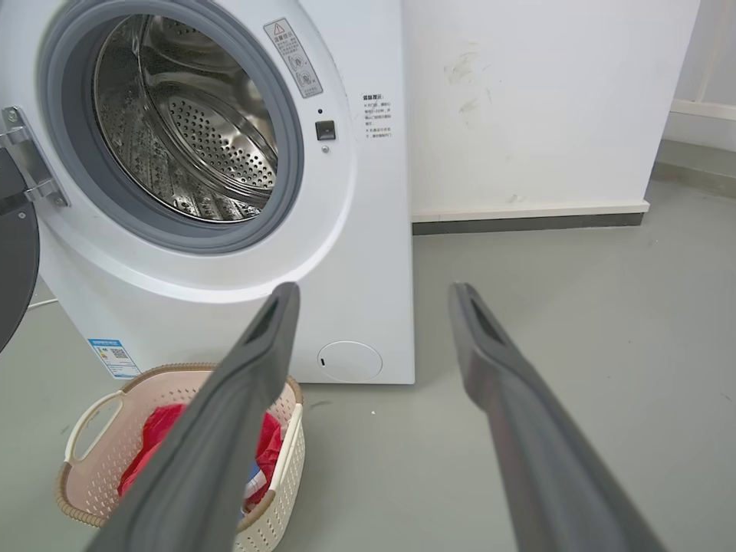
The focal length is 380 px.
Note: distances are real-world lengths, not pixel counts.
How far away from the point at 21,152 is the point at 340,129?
425 mm

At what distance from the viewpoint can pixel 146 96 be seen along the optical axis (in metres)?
0.806

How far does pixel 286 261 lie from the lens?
56.6cm

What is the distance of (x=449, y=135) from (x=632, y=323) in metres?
0.620

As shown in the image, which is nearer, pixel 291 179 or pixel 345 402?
pixel 291 179

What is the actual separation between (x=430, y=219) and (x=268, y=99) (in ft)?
2.503

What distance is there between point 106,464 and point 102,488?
0.105 feet

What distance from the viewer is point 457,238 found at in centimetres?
114.8

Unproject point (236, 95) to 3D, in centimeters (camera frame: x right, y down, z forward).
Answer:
(-28.0, -38.3, 79.4)

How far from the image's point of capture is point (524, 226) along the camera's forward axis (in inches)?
44.37

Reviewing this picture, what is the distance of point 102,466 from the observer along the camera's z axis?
1.738ft

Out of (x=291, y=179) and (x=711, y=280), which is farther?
(x=711, y=280)

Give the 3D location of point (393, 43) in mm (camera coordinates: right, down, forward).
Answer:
(25, -233, 375)

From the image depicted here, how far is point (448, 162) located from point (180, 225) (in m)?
0.723

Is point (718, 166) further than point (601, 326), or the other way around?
point (718, 166)

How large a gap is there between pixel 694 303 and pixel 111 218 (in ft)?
3.759

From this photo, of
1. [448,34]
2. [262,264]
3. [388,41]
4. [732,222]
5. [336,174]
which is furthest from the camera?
[732,222]

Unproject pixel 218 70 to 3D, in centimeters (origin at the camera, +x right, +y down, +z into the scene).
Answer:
(-31.1, -42.4, 77.1)

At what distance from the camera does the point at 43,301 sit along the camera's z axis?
3.557 feet

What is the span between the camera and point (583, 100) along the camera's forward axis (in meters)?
0.923

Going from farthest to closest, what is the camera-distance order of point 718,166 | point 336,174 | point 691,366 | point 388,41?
point 718,166, point 691,366, point 336,174, point 388,41

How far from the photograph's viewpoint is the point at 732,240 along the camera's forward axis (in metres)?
0.997

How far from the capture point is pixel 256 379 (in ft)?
0.272
